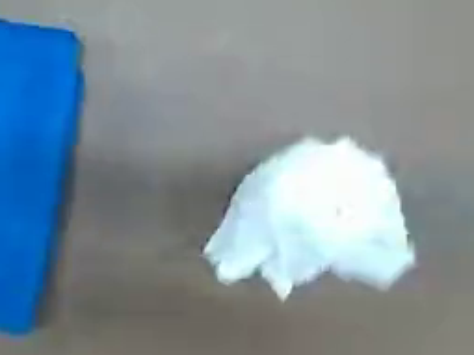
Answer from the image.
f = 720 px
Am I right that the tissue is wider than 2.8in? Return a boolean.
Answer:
true
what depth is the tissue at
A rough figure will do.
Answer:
17in
